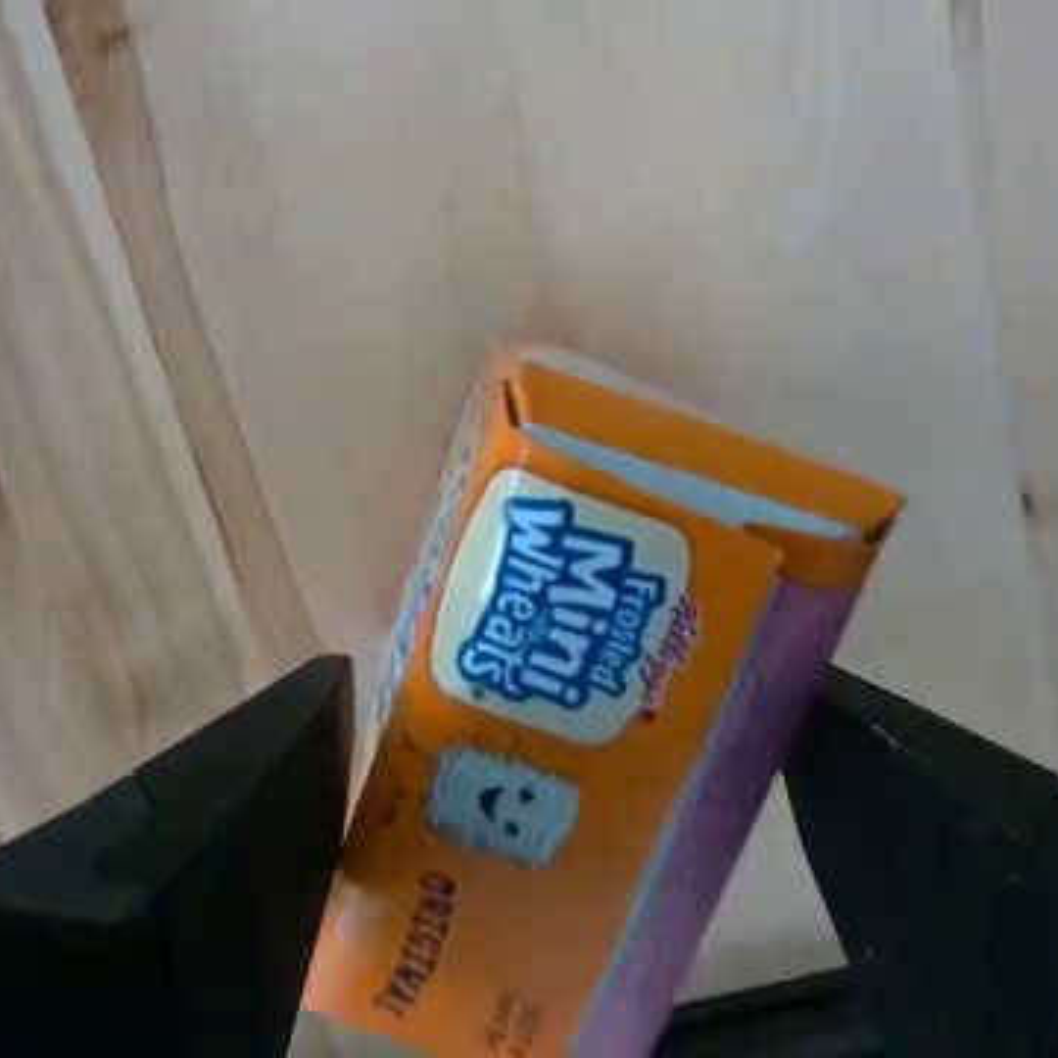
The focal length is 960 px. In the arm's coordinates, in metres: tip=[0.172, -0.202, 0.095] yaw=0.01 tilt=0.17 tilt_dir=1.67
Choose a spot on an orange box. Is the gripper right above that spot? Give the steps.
Orange box: at (650, 553)
Spot straight below the gripper: (578, 702)
Offset right in the image ≈ 0.004 m
Offset up in the image ≈ 0.021 m
Image right, in the arm's axes = (cos(yaw), sin(yaw)) = (cos(0.01), sin(0.01)) = (1.000, 0.010)
Image up, in the arm's axes = (-sin(yaw), cos(yaw)) = (-0.010, 1.000)
Move = offset right × image right + offset up × image up = 0.004 × (1.000, 0.010) + 0.021 × (-0.010, 1.000) = (0.004, 0.021) m
Goal = tip + move = (0.172, -0.202) + (0.004, 0.021) = (0.176, -0.181) m
Length of the move = √(0.004² + 0.021²) = 0.021 m
Lined up (within 0.02 m)? 0.021 ≥ 0.02, so no
